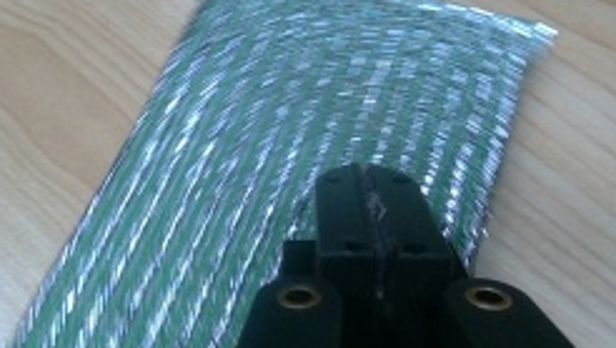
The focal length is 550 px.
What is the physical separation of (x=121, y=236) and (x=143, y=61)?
0.05 m

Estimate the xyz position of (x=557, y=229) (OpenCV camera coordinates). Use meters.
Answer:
(0.059, 0.013, 0.129)

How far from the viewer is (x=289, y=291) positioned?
0.246ft

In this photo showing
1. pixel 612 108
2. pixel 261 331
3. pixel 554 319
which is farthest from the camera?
pixel 612 108

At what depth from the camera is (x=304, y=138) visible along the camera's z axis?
143 millimetres

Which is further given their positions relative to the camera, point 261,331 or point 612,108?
point 612,108

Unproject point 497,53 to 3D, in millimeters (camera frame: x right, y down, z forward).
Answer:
(53, -33, 152)

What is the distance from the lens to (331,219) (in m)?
0.09

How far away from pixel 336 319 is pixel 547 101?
4.10 inches

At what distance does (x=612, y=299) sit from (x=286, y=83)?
9.6cm

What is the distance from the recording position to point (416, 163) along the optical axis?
13.3 centimetres

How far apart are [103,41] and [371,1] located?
0.08 meters

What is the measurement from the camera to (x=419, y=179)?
0.415ft

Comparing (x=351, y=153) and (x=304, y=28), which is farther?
(x=304, y=28)

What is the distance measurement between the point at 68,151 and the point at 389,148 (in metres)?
0.08

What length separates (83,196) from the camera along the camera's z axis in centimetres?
13.8

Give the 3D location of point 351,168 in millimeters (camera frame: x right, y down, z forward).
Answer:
(9, -1, 114)

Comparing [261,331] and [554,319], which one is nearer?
[261,331]

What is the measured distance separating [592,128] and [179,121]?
108 millimetres

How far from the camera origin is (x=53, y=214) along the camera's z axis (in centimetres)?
13.6

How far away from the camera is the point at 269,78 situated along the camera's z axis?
0.496ft

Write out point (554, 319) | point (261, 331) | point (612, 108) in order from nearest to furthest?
point (261, 331), point (554, 319), point (612, 108)

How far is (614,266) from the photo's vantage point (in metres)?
0.12
